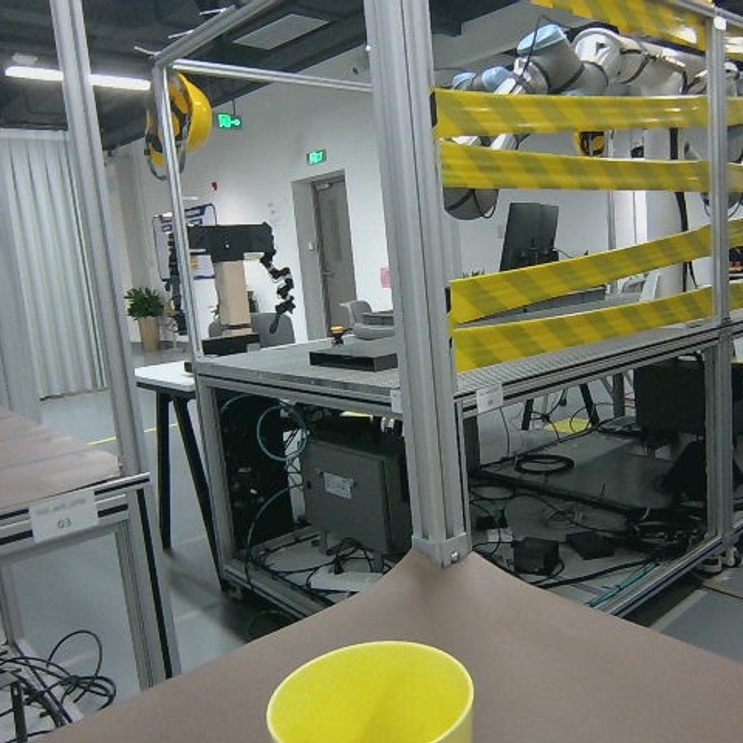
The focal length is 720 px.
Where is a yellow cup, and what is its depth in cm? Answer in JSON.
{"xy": [373, 692], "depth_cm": 30.3}
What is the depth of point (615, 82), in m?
2.01
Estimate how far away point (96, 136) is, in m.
0.95
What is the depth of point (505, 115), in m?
1.54
